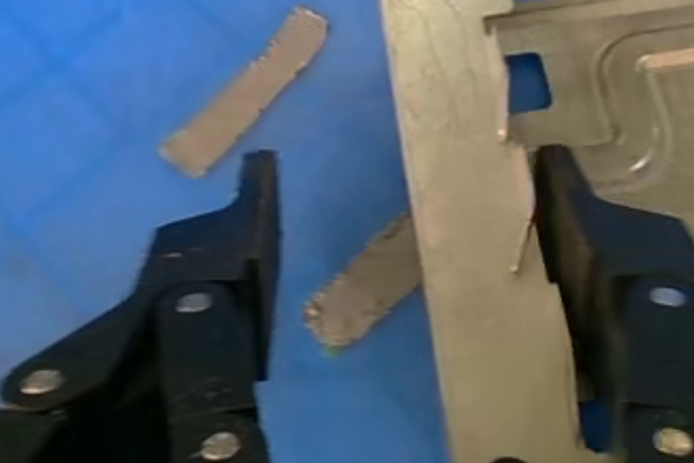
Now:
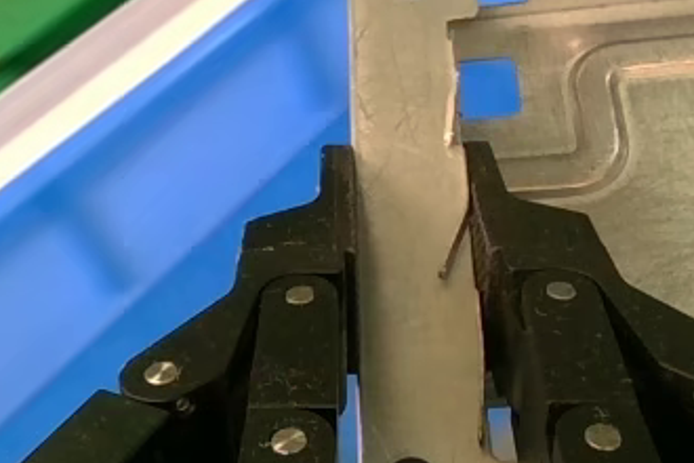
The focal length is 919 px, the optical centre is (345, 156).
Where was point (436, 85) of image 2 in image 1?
moved
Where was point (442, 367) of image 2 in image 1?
moved
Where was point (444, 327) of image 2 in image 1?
moved
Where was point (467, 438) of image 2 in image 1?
moved
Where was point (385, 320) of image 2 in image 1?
moved
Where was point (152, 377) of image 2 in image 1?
on the gripper
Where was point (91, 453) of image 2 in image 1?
on the gripper
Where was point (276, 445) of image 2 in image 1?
on the gripper
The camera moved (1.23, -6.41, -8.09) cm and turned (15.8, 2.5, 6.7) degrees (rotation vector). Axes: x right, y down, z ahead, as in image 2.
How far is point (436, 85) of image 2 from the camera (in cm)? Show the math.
Match in image 1: it moved, so can't triangulate
Estimated depth ≈ 16.9 cm
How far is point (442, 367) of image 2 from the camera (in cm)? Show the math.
Match in image 1: it moved, so can't triangulate
Estimated depth ≈ 14.0 cm
